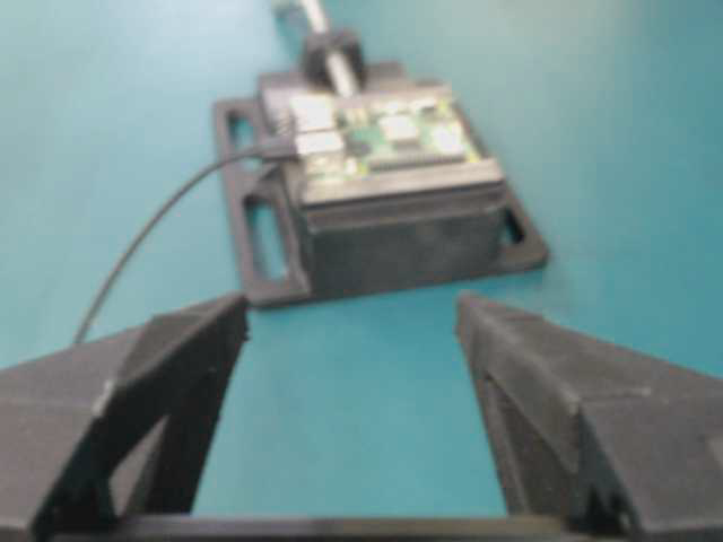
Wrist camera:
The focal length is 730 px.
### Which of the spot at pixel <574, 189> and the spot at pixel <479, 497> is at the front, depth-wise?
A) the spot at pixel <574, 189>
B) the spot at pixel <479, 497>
B

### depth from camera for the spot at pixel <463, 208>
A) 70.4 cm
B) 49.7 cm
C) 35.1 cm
C

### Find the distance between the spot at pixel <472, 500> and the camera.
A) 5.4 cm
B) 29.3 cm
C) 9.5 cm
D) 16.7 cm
B

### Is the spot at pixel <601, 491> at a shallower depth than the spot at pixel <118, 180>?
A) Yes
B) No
A

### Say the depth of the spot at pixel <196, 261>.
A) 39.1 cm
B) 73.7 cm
A

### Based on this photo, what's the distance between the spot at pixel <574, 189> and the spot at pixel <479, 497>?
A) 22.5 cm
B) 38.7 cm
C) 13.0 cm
A

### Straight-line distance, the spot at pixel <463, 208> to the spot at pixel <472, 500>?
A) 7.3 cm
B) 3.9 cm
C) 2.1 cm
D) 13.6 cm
D

